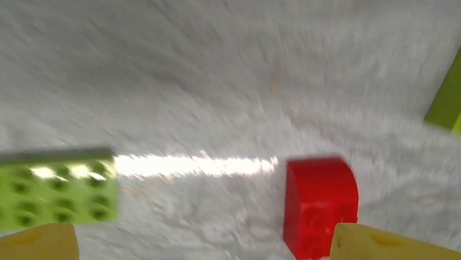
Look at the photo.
- the red lego at (320, 207), width
(in inches)
= 1.4
- the depth at the red lego at (320, 207)? (in inches)
= 6.9
- Please determine how far apart the lime green lego at (42, 187) and the red lego at (320, 207) are. (in inches)
= 5.2
- The red lego at (320, 207) — how long is it? (in inches)
= 2.0
